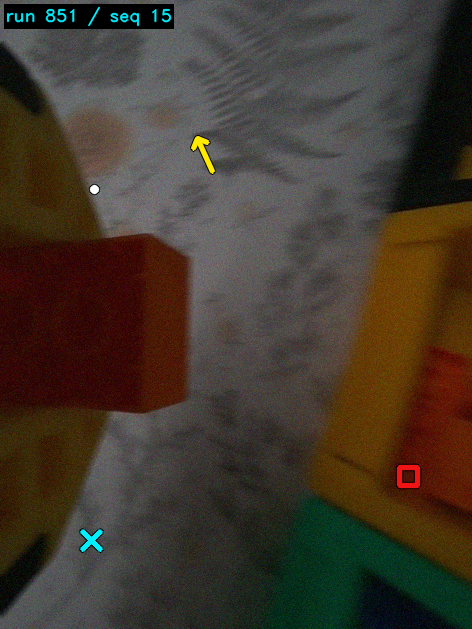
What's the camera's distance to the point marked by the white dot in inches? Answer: About 7.9 inches
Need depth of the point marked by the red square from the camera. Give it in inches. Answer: About 6.5 inches
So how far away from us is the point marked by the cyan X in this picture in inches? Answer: About 6.7 inches
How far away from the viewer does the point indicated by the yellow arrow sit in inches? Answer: About 8.2 inches
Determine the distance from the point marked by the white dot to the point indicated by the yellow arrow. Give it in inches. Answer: About 2.4 inches
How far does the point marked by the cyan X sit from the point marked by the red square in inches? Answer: About 5.6 inches
